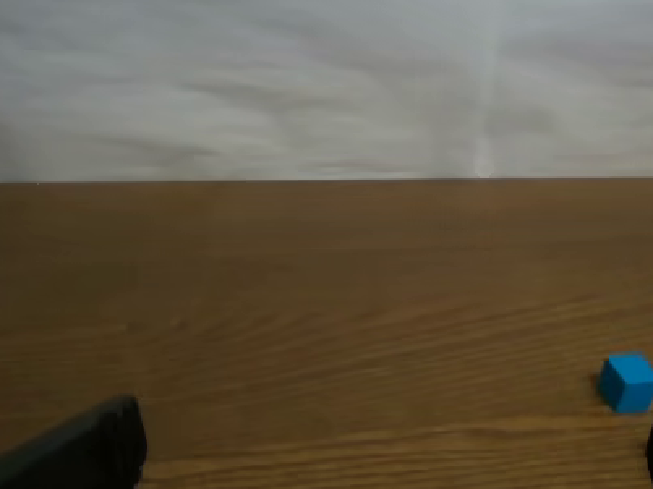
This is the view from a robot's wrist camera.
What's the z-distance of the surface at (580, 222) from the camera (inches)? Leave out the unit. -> 22.0
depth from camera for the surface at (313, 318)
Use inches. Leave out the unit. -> 16.2
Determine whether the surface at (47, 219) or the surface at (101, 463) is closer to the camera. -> surface at (101, 463)
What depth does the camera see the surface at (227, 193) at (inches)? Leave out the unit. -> 23.8
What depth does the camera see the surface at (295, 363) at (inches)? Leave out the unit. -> 14.5
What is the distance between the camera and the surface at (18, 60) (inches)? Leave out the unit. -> 21.8
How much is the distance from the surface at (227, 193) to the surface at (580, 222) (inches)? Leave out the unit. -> 15.6
